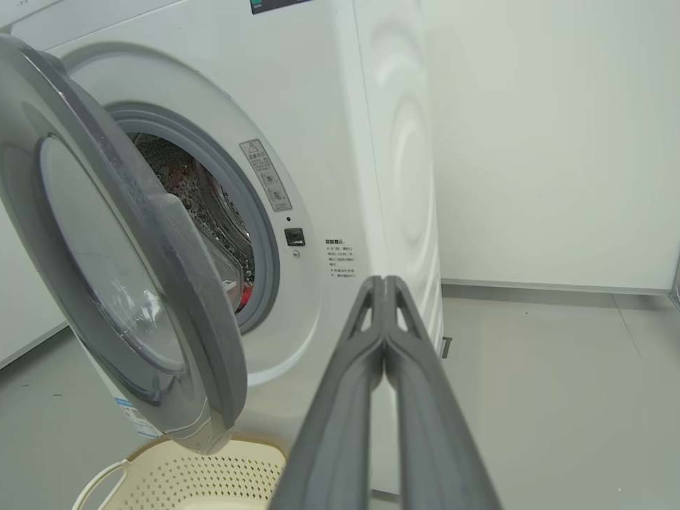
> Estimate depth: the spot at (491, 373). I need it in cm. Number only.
77.3
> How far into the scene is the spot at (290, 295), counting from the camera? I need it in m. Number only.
0.453
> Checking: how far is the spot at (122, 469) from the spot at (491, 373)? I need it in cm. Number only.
73.2
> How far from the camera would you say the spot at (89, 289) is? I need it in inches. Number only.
22.1
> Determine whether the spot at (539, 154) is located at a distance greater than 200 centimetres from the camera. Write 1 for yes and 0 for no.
0
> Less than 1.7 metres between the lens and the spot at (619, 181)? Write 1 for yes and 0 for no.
1
